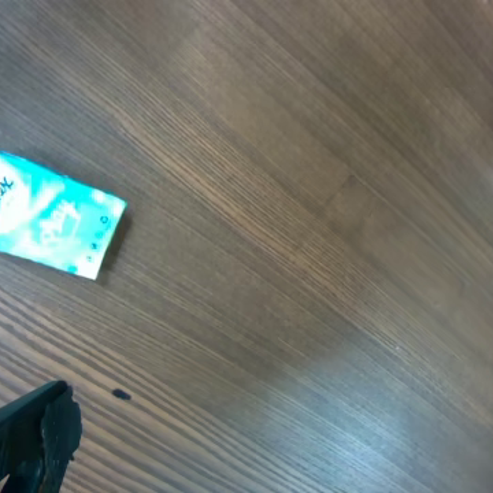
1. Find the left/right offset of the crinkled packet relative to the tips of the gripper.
Left: 146 mm
